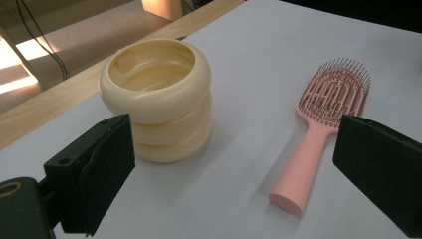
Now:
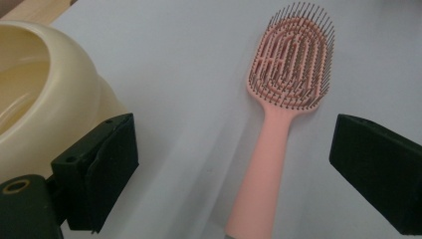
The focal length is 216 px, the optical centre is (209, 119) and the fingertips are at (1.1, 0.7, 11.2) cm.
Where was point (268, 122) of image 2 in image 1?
[310, 132]
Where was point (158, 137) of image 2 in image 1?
[225, 132]
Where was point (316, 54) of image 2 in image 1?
[355, 96]
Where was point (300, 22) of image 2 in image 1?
[342, 72]
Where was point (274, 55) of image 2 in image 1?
[319, 92]
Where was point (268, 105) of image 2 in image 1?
[311, 120]
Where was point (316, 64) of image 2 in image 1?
[354, 102]
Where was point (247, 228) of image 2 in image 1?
[289, 188]
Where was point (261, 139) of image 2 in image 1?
[304, 141]
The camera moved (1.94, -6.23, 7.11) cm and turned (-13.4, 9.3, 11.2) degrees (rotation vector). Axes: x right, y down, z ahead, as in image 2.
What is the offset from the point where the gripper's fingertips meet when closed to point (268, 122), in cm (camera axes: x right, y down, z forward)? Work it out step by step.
Match in image 1: (310, 132)
Lens distortion: small
Without the rotation = (310, 132) rotated by (13.4, -9.3, -11.2) degrees = (268, 66)
Parallax in y = 66 − 122 = -56 px
Pixels from centre = 66 − 119 = -53 px
Depth = (focal length × move down − pixels from centre × move ahead) / parallax = (216 × (-6.23) − (-53) × 7.11) / (-56) = (-1345.68 − (-376.83)) / (-56) = -968.85 / (-56) = 17.3 cm
Right of the camera = (x − centre x) × depth / focal length = (268 − 209) × 17.3 / 216 = 4.7 cm
Down from the camera = (y − centre y) × depth / focal length = (122 − 119) × 17.3 / 216 = 0.2 cm
Offset = (right, down, depth) − fingertips = (4.7, 0.2, 17.3) − (1.1, 0.7, 11.2) = (3.6, -0.5, 6.1) cm
Between the fingers? no
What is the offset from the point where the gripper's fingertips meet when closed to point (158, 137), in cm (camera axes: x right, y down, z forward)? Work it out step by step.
Match in image 1: (225, 132)
Lens distortion: small
Without the rotation = (225, 132) rotated by (13.4, -9.3, -11.2) degrees = (187, 81)
Parallax in y = 81 − 137 = -56 px
Pixels from centre = 81 − 119 = -38 px
Depth = (focal length × move down − pixels from centre × move ahead) / parallax = (216 × (-6.23) − (-38) × 7.11) / (-56) = (-1345.68 − (-270.18)) / (-56) = -1075.5 / (-56) = 19.2 cm
Right of the camera = (x − centre x) × depth / focal length = (158 − 209) × 19.2 / 216 = -4.5 cm
Down from the camera = (y − centre y) × depth / focal length = (137 − 119) × 19.2 / 216 = 1.6 cm
Offset = (right, down, depth) − fingertips = (-4.5, 1.6, 19.2) − (1.1, 0.7, 11.2) = (-5.6, 0.9, 8.0) cm
Between the fingers? no
